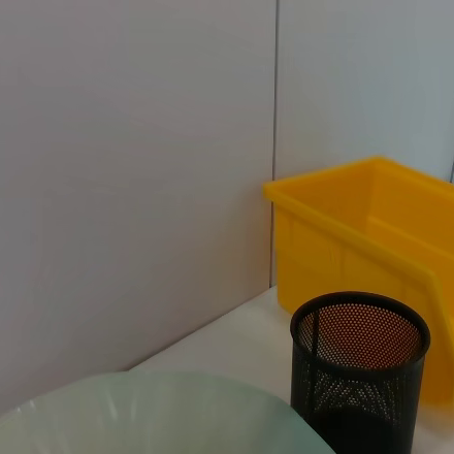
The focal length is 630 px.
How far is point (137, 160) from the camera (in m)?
0.427
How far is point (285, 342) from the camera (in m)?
0.529
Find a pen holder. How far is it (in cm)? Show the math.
Location: (358, 397)
Opposite edges: (291, 393), (419, 393)
Span in the image = 419 - 291 = 128 px
Actual span: about 7.6 cm
Distance from the camera = focal length * actual span / span in the image = 630 * 7.6 / 128 = 37.4 cm
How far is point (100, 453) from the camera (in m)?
0.377
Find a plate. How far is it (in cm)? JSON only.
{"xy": [152, 433], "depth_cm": 38.7}
